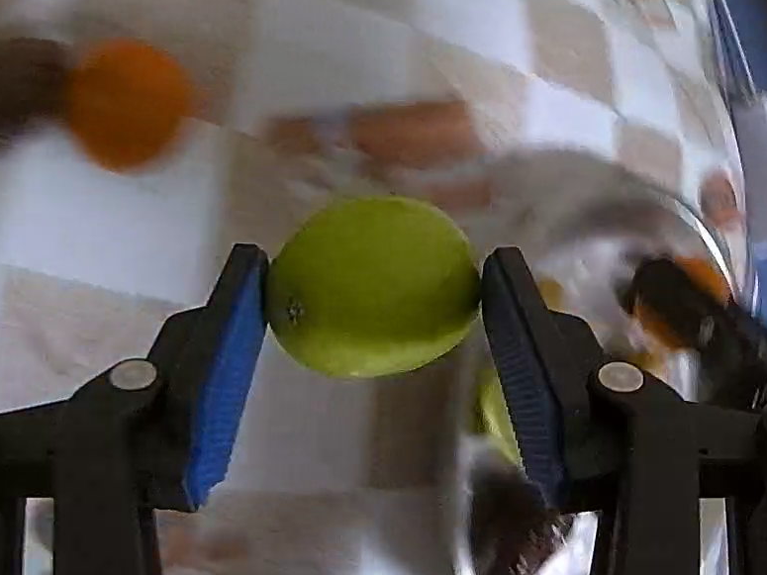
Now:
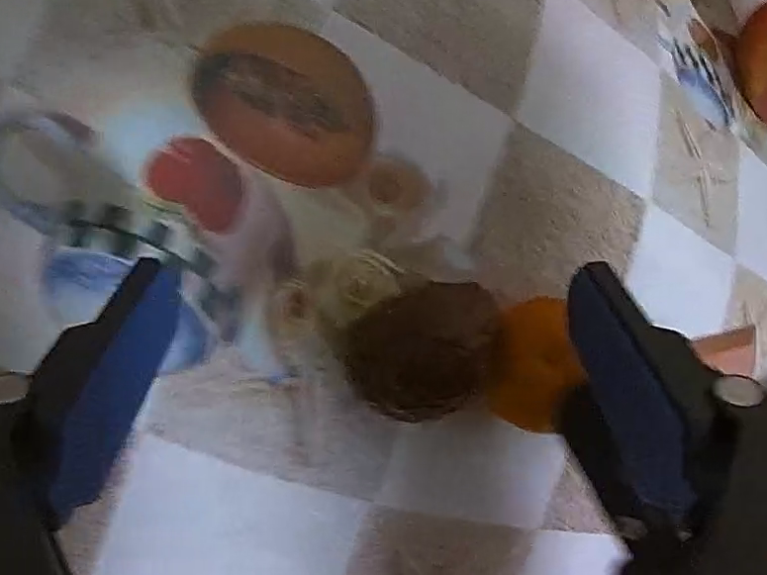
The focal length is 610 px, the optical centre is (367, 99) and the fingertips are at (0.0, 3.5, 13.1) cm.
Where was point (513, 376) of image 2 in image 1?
[76, 109]
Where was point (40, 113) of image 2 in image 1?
out of view
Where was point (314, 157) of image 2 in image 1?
out of view
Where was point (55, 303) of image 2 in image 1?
out of view
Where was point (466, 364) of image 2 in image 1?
[10, 97]
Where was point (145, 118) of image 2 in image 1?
out of view
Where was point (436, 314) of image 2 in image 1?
out of view
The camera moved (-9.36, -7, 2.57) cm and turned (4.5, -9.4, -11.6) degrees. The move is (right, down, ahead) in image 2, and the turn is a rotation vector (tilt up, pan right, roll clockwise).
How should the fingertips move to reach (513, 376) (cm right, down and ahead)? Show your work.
Same point in image 1: (76, 109)
Lens distortion: too large to triangulate
Depth: about 14.1 cm
Right of the camera: about 3.7 cm
Down from the camera: about 7.1 cm
From the fingertips = (right, down, depth) - fingertips = (3.7, 7.1, 14.1) - (0.0, 3.5, 13.1) = (3.7, 3.6, 1.0) cm
Would closing now pinch that exact spot? no
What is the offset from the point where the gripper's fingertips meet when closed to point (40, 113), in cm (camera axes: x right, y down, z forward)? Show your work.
Same point in image 1: out of view, so can't triangulate
Depth: about 13.1 cm
Right of the camera: about -7.9 cm
Down from the camera: about 0.3 cm
From the fingertips = (right, down, depth) - fingertips = (-7.9, 0.3, 13.1) - (0.0, 3.5, 13.1) = (-7.9, -3.2, 0.0) cm
Would closing now pinch that exact spot? no
